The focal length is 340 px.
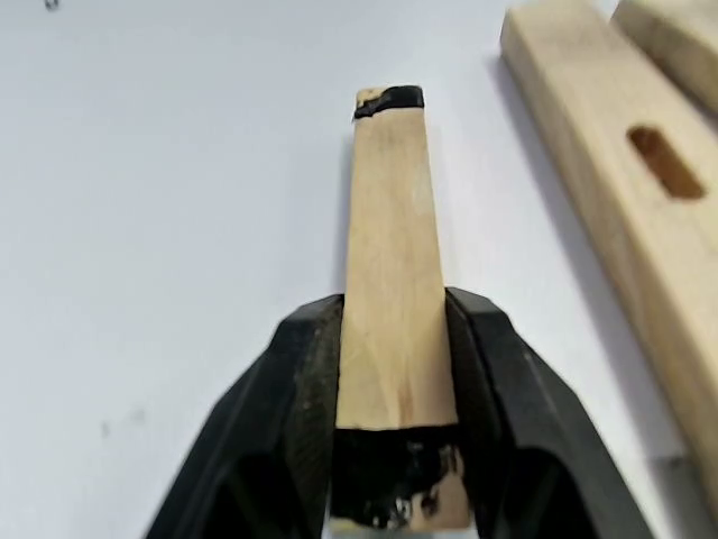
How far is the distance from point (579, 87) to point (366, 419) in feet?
0.469

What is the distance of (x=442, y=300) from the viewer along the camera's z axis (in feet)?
0.290

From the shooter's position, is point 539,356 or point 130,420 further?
point 130,420

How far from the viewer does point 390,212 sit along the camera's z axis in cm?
10.5

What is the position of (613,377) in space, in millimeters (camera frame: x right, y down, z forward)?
(69, 26, 97)

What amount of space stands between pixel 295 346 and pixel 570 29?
181 millimetres

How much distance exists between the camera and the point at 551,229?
12.4 centimetres

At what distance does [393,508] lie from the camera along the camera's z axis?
0.068 meters

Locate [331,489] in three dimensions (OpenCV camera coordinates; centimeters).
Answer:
(-0.8, 4.2, 7.1)

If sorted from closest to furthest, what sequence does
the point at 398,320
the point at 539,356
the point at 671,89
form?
1. the point at 539,356
2. the point at 398,320
3. the point at 671,89

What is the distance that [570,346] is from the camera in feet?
0.337

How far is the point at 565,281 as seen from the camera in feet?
0.372

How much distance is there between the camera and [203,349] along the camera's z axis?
11.1 centimetres

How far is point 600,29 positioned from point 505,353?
16.9 cm

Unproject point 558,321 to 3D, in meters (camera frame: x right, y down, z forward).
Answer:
(0.059, 0.011, 0.107)

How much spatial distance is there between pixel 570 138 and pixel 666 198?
0.128ft

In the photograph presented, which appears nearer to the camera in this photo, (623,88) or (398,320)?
(398,320)

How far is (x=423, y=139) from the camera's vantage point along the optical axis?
0.388ft

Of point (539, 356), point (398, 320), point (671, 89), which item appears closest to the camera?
point (539, 356)

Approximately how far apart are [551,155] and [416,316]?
4.06 inches

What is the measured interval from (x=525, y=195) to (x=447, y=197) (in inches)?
1.19

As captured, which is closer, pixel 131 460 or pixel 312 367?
pixel 312 367

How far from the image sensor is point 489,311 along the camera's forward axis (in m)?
0.072
